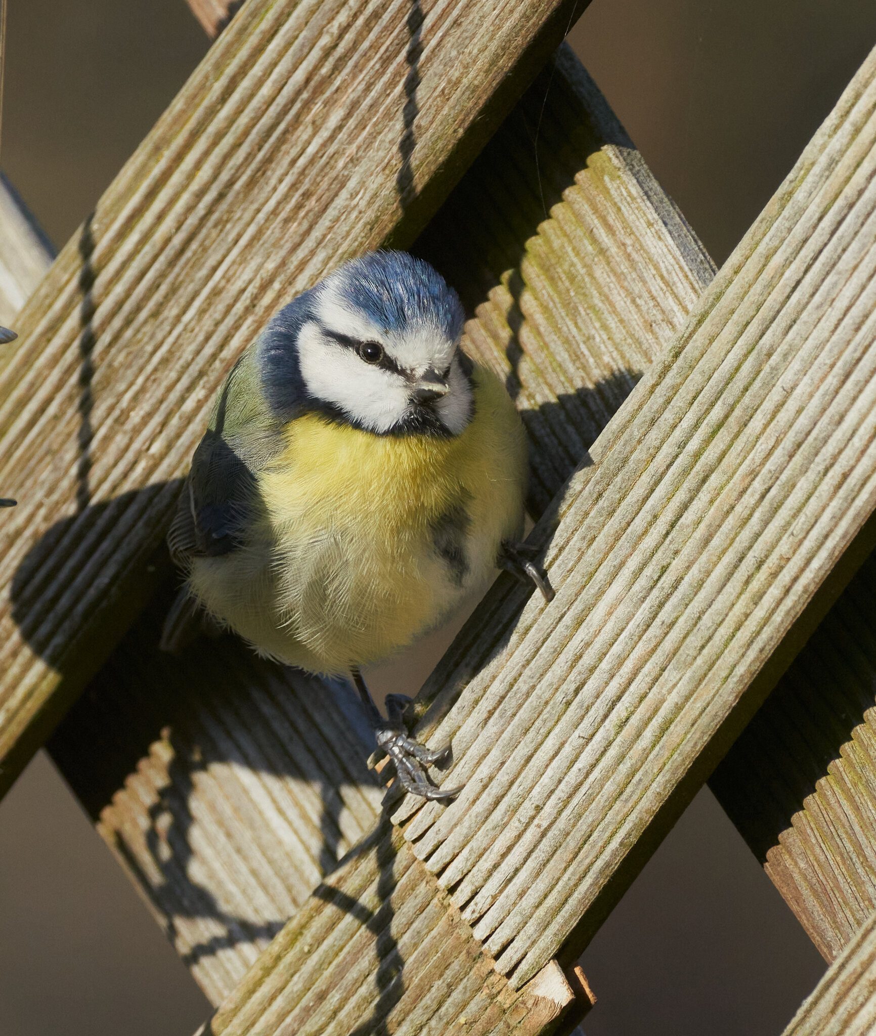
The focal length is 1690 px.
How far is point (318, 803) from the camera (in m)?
0.279
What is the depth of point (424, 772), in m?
0.246
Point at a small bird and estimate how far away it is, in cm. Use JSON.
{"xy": [353, 484], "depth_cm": 28.5}
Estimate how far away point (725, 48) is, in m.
0.310
